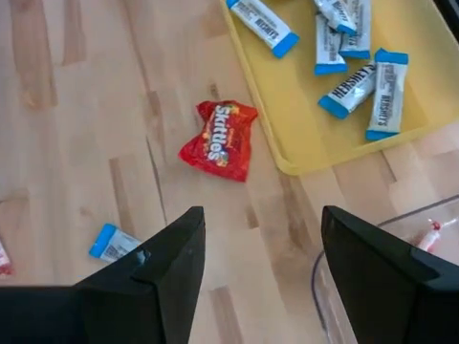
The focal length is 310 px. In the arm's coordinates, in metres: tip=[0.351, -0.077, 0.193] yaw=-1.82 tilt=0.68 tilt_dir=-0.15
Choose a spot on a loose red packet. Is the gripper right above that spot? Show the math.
Loose red packet: at (220, 139)
Where the gripper would land: (269, 254)
Offset right in the picture ≈ -0.046 m
Offset up in the picture ≈ 0.109 m
Picture right, in the arm's axes = (cos(yaw), sin(yaw)) = (cos(-1.82), sin(-1.82)) = (-0.247, -0.969)
Picture up, in the arm's axes = (-sin(yaw), cos(yaw)) = (0.969, -0.247)
Move = offset right · picture right + offset up · picture up = -0.046 · (-0.247, -0.969) + 0.109 · (0.969, -0.247) = (0.117, 0.018) m
Target = tip + move = (0.351, -0.077) + (0.117, 0.018) = (0.468, -0.059) m
Length of the move = √(0.117² + 0.018²) = 0.118 m
Lined up (within 0.02 m)? 0.118 ≥ 0.02, so no
